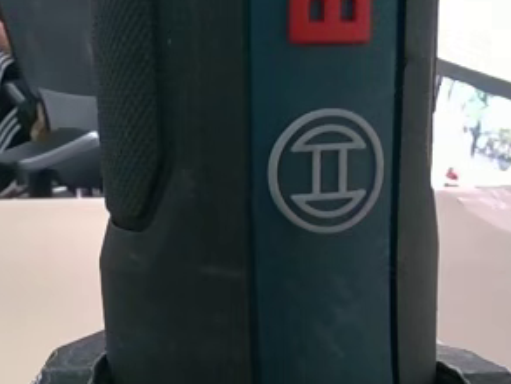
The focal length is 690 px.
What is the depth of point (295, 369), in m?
0.068
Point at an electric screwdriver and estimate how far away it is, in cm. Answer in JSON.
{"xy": [269, 259], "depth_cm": 6.5}
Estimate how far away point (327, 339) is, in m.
0.068
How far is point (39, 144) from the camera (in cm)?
130.6
